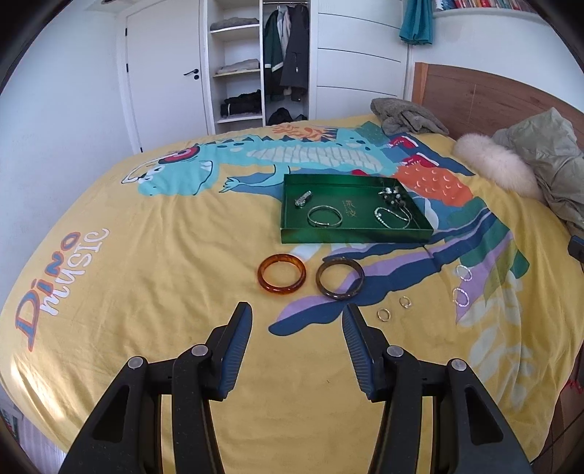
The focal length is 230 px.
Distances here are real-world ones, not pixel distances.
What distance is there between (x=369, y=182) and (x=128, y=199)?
2.318ft

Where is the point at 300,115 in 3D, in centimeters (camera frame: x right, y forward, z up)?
(3.3, 163.3, 110.5)

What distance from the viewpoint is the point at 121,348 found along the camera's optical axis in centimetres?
22.9

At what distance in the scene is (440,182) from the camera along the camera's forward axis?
51.7cm

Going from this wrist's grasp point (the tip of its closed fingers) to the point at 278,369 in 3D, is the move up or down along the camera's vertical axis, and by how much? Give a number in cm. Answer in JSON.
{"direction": "down", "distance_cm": 11.2}

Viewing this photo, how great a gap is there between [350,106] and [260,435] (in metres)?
1.753

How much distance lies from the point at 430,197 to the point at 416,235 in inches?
7.07

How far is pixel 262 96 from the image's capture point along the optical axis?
1324 millimetres

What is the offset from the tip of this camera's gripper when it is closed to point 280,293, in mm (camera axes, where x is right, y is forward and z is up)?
(-24, 193, -31)

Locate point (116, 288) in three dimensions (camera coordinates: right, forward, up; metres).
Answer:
(-0.331, 0.309, -0.073)

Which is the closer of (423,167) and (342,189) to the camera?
(342,189)

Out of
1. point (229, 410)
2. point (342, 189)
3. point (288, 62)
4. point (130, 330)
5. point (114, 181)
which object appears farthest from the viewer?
point (288, 62)

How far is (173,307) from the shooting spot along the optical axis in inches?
11.60

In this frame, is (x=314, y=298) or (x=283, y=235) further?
(x=283, y=235)

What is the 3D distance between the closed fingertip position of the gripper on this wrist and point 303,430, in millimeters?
174

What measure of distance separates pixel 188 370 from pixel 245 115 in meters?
1.787

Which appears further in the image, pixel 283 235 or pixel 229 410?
pixel 283 235

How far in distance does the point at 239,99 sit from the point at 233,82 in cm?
37.4

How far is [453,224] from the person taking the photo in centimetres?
42.5

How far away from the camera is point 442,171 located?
1.768 ft

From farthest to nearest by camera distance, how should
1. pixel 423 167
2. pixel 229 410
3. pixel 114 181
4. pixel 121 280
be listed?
pixel 114 181 → pixel 423 167 → pixel 121 280 → pixel 229 410

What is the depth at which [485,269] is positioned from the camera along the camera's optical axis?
1.089ft

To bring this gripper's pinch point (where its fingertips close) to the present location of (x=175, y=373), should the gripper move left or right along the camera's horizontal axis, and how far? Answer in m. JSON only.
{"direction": "left", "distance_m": 0.041}

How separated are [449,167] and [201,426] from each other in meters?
0.750

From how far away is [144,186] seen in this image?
0.585 m

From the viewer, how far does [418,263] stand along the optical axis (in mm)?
363

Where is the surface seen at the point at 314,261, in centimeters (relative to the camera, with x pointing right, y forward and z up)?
(2.8, 36.5, -2.2)
